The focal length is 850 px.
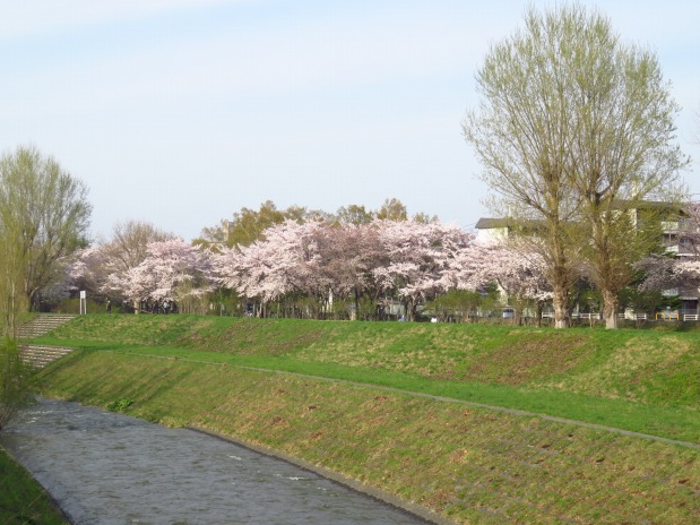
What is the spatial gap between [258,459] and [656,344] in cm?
1747

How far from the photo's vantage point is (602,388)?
3385 centimetres

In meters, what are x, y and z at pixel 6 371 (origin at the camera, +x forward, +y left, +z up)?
(34.55, 14.03, -4.46)

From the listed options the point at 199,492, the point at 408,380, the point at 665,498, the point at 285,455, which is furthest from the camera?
the point at 408,380

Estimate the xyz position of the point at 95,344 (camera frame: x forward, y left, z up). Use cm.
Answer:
(6536, 1965, -633)

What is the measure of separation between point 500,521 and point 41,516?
11.0 m

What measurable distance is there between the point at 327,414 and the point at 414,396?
387 centimetres

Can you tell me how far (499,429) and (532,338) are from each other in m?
17.5

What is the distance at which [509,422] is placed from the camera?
2549 cm

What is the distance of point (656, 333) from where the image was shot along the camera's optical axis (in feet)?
123

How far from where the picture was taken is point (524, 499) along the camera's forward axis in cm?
2069

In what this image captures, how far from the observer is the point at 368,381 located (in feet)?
120

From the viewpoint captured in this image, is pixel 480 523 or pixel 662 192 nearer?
pixel 480 523

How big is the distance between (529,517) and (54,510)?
12.4m

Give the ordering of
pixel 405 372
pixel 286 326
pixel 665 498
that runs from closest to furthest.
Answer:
1. pixel 665 498
2. pixel 405 372
3. pixel 286 326

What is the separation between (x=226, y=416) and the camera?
3782 cm

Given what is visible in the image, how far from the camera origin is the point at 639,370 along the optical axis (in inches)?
1345

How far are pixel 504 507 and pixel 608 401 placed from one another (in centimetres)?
1167

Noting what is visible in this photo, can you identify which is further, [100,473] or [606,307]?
[606,307]

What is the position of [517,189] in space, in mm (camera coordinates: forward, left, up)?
(45542, -8999, 3921)

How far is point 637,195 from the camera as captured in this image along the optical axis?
44.7m

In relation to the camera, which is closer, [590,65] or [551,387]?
[551,387]

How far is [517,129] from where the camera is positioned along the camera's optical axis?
4540cm
